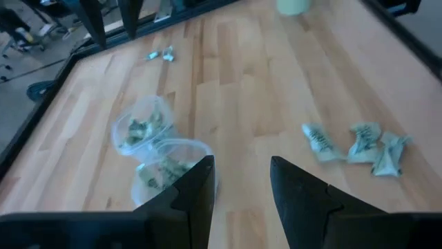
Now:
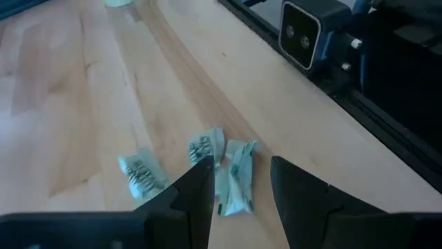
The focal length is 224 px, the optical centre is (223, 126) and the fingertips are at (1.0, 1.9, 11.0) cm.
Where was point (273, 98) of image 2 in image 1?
[425, 111]
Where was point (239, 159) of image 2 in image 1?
[395, 144]
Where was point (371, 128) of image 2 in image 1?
out of view
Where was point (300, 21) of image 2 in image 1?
out of view
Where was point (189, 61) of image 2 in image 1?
[352, 70]
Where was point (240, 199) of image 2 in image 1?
[392, 167]
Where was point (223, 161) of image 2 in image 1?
[377, 143]
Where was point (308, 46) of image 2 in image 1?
out of view
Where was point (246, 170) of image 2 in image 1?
[397, 152]
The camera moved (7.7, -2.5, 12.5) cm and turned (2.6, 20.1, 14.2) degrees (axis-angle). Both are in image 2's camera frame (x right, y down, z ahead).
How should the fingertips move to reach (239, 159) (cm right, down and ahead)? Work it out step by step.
In image 1: (395, 144)
Lens distortion: small
With the camera's turn undone = (395, 144) rotated by (-2.6, -20.1, -14.2) degrees = (294, 123)
Parallax in x = 294 - 239 = 55 px
Pixels from centre = 294 - 223 = 71 px
Depth = (focal length * move right - pixels from centre * move ahead) / parallax = (224 * 7.7 - 71 * 12.5) / 55 = (1724.8 - 887.5) / 55 = 837.3 / 55 = 15.2 cm
Right of the camera = (x - centre x) * depth / focal length = (239 - 223) * 15.2 / 224 = 1.1 cm
Down from the camera = (y - centre y) * depth / focal length = (159 - 126) * 15.2 / 224 = 2.2 cm
Offset = (right, down, depth) - fingertips = (1.1, 2.2, 15.2) - (1.0, 1.9, 11.0) = (0.1, 0.3, 4.2) cm
Between the fingers? no
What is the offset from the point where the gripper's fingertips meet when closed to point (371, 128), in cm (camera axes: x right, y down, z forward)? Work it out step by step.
In image 1: out of view, so can't triangulate
Depth ~ 15.4 cm
Right of the camera = (x - centre x) * depth / focal length = (371 - 223) * 15.4 / 224 = 10.2 cm
Down from the camera = (y - centre y) * depth / focal length = (128 - 126) * 15.4 / 224 = 0.1 cm
Offset = (right, down, depth) - fingertips = (10.2, 0.1, 15.4) - (1.0, 1.9, 11.0) = (9.2, -1.8, 4.4) cm
Between the fingers? no
